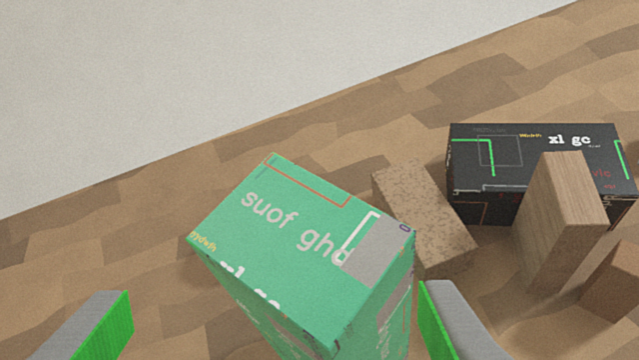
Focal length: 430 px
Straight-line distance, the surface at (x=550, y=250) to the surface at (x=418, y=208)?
~5 inches
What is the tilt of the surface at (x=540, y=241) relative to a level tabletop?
~90°
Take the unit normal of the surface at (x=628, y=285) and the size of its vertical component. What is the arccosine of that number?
~90°
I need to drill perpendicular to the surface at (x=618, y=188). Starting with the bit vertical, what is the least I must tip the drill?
~0°
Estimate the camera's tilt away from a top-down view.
~38°
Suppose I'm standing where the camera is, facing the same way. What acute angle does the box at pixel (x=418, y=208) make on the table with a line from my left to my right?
~70°
